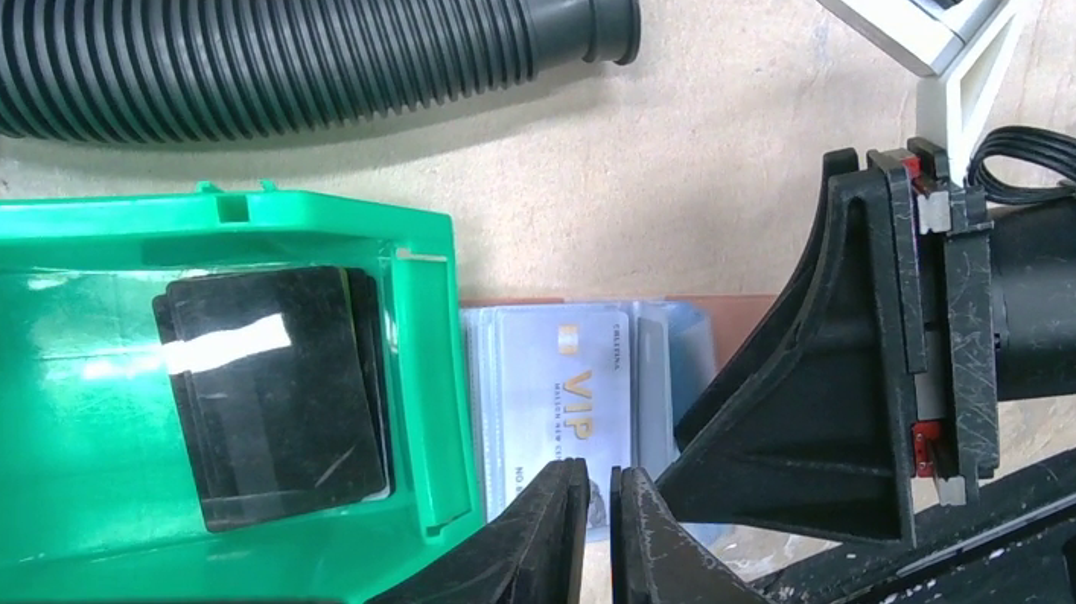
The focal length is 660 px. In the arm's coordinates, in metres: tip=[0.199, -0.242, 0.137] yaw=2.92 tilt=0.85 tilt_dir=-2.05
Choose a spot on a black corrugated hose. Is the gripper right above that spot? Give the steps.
Black corrugated hose: at (104, 70)
Going straight down, the gripper lands at: (534, 425)
Error right in the image ≈ -0.128 m
Error up in the image ≈ 0.109 m
Image right, in the arm's axes = (cos(yaw), sin(yaw)) = (cos(2.92), sin(2.92)) = (-0.976, 0.220)
Image up, in the arm's axes = (-sin(yaw), cos(yaw)) = (-0.220, -0.976)
Move = error right · image right + error up · image up = -0.128 · (-0.976, 0.220) + 0.109 · (-0.220, -0.976) = (0.101, -0.135) m
New position = tip + move = (0.199, -0.242) + (0.101, -0.135) = (0.300, -0.377) m
Distance to move = √(0.101² + (-0.135)²) = 0.169 m
Lined up (within 0.02 m)? 0.169 ≥ 0.02, so no
